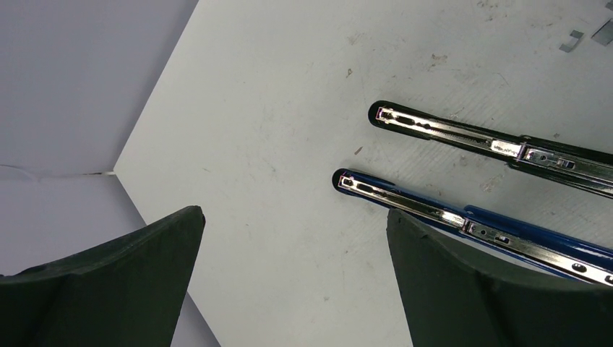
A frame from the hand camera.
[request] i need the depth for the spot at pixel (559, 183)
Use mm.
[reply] approx. 273 mm
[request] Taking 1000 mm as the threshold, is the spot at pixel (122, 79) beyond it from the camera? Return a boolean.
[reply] false
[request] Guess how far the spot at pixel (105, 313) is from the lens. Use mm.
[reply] approx. 77 mm
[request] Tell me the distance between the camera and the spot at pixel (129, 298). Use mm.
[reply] approx. 87 mm
